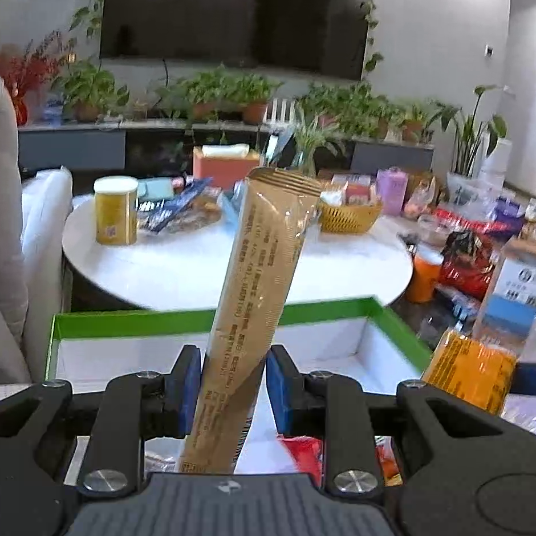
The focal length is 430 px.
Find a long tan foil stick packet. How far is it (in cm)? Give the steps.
Position in the image: (281, 200)
Edges: (215, 317), (274, 331)
Apparent size = sqrt((274 - 215)**2 + (331 - 317)**2) = 61 px
Actual size ~ 1.9 cm
Distance = focal length * actual size / apparent size = 430 * 1.9 / 61 = 13.4 cm
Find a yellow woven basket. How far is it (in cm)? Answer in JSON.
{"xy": [354, 218], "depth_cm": 94.0}
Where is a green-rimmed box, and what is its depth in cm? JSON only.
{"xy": [357, 338], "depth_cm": 39.1}
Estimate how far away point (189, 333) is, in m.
0.337
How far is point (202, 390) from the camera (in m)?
0.139
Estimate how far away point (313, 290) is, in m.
0.723
